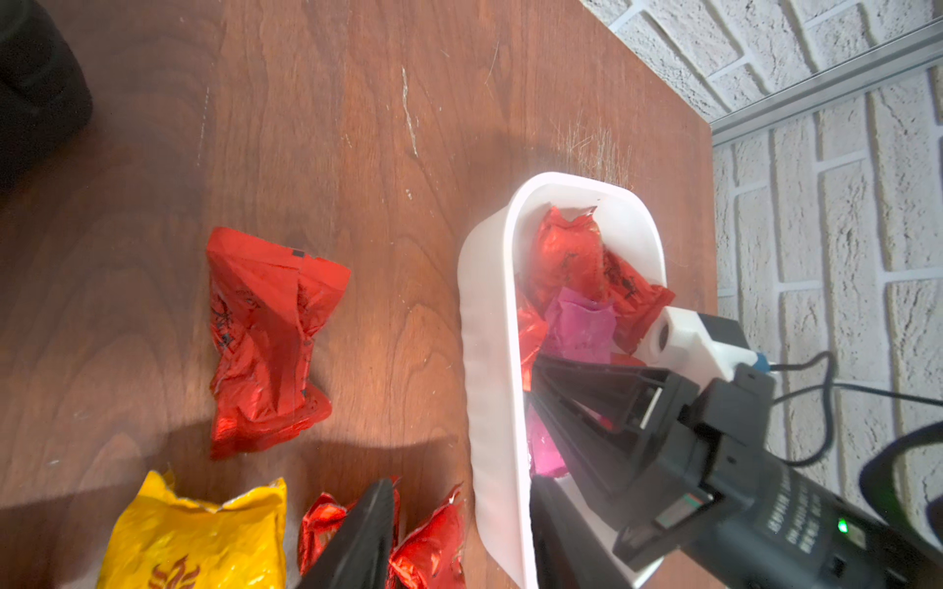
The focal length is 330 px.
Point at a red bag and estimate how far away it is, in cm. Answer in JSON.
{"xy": [276, 291], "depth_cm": 13.6}
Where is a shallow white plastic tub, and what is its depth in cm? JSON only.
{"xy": [502, 418], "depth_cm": 17.9}
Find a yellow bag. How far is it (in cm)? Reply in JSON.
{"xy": [181, 543], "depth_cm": 11.8}
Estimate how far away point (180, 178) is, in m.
0.15
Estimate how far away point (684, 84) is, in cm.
46.2
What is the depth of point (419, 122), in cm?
22.0
